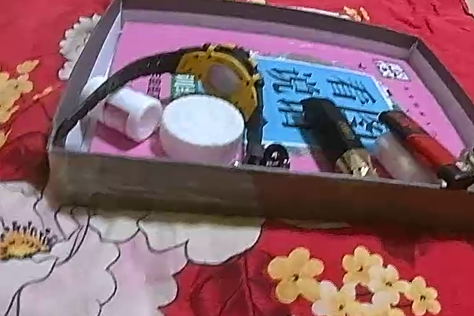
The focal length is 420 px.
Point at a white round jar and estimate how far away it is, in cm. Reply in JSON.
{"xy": [200, 136], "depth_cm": 23.3}
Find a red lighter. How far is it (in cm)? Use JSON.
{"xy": [420, 150], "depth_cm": 22.6}
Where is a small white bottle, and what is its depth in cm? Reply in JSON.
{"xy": [132, 112], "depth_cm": 23.1}
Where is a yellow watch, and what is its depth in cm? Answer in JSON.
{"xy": [214, 74], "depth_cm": 26.5}
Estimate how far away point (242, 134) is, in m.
0.242
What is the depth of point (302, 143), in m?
0.267
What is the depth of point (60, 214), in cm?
21.4
